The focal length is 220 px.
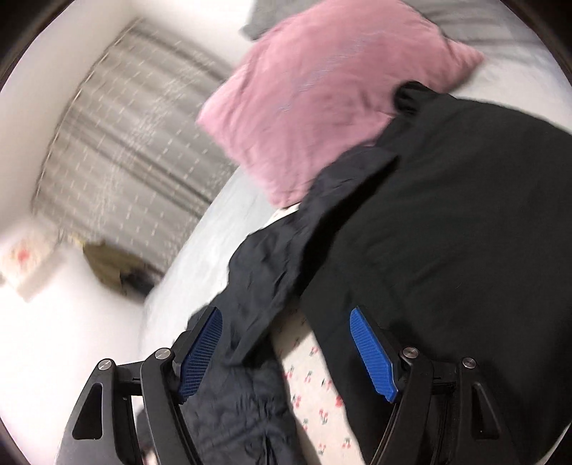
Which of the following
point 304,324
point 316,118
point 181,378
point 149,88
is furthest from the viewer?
point 149,88

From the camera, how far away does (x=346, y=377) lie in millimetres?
162

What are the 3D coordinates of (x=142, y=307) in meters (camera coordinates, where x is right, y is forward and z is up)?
(-1.705, 2.129, -0.672)

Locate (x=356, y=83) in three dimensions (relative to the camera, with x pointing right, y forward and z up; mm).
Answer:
(129, 308, 310)

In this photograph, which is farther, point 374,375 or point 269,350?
point 269,350

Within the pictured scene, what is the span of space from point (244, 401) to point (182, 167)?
7.735 ft

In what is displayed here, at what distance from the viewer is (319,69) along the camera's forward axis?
32.0cm

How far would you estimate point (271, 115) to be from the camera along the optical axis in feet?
1.379

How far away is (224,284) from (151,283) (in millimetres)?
2153

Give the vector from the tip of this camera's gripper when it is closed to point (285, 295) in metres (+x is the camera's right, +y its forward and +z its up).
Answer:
(-0.003, 0.130, -0.017)

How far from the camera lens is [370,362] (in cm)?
8.4

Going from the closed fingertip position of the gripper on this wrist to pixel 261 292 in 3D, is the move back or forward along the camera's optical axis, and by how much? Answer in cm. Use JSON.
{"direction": "forward", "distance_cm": 16.6}

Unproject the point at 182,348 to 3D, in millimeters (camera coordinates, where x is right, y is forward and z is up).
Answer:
(-41, 74, -39)

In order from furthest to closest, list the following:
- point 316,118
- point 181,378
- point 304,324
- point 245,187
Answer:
point 245,187, point 316,118, point 304,324, point 181,378

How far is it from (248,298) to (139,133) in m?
2.441

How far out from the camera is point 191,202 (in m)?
2.228

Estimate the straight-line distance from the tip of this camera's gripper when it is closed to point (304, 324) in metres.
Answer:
0.162

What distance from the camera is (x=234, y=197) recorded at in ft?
3.266

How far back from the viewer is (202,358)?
8.2 centimetres

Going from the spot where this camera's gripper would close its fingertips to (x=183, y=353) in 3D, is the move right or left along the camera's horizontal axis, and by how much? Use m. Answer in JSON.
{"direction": "left", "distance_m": 0.041}

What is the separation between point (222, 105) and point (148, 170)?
203.4 centimetres

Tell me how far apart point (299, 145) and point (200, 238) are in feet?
2.829

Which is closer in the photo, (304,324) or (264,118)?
(304,324)

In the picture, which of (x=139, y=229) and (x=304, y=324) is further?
(x=139, y=229)

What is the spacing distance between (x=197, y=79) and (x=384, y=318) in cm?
264.6

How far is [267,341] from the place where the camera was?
30.9 centimetres

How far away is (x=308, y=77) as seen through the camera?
13.58 inches
